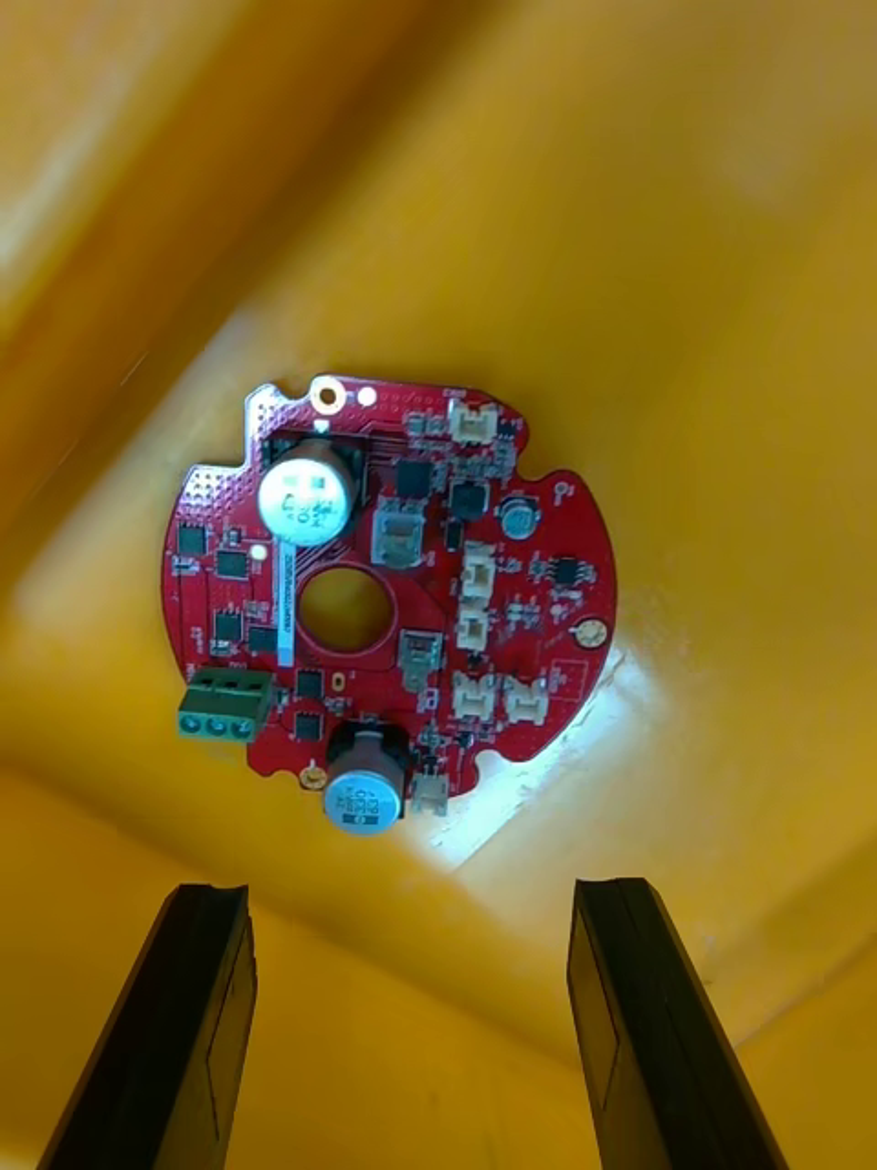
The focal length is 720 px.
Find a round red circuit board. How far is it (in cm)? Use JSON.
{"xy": [528, 587], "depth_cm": 14.0}
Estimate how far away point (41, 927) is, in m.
0.141
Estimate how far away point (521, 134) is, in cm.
12.3
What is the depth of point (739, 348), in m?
0.143
